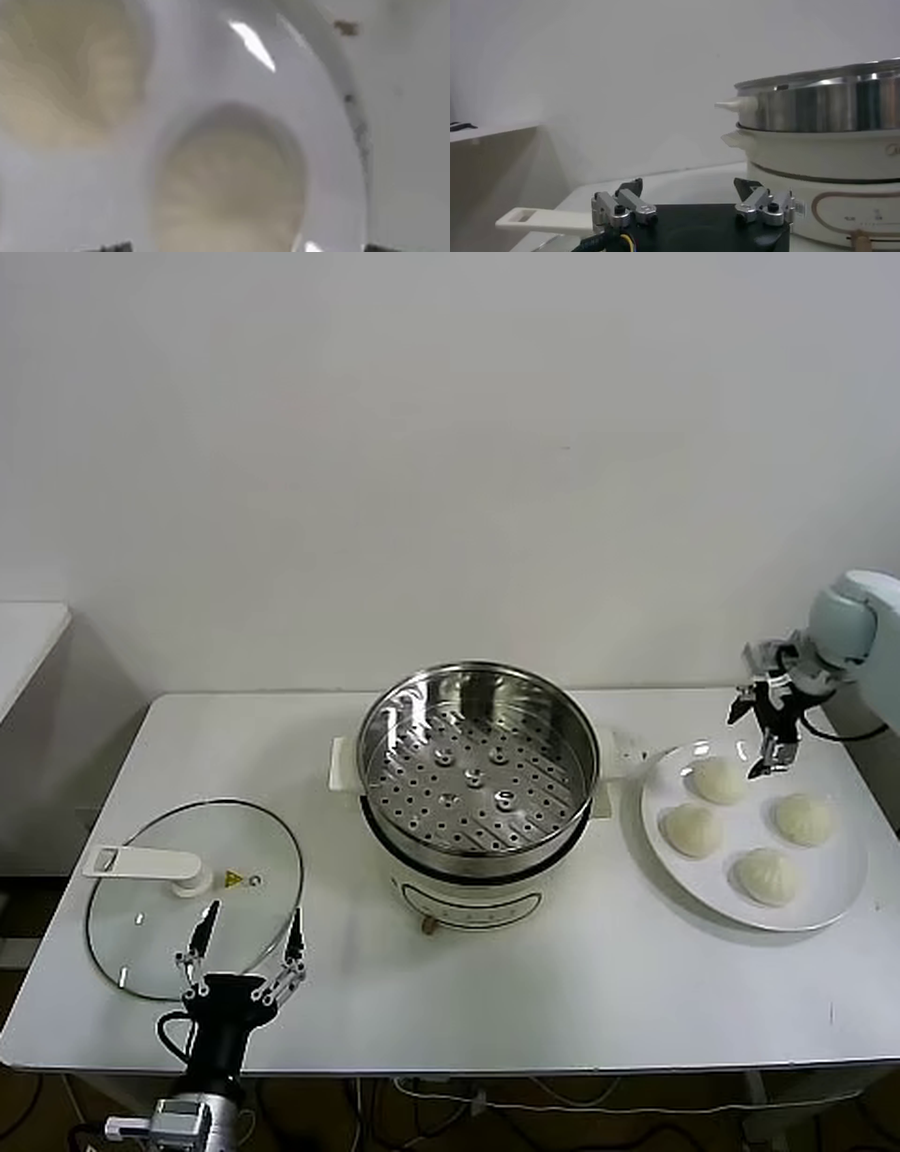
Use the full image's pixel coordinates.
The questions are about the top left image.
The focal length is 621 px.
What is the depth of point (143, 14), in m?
0.31
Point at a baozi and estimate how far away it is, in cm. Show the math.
Position in the image: (228, 197)
Edge pixels: (152, 204), (303, 204)
Size in pixels = 303 - 152 = 151 px
Actual size ≈ 8.0 cm
Distance = focal length * actual size / size in pixels = 621 * 8.0 / 151 = 32.9 cm
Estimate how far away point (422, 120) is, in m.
0.35
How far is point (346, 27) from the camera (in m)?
0.34
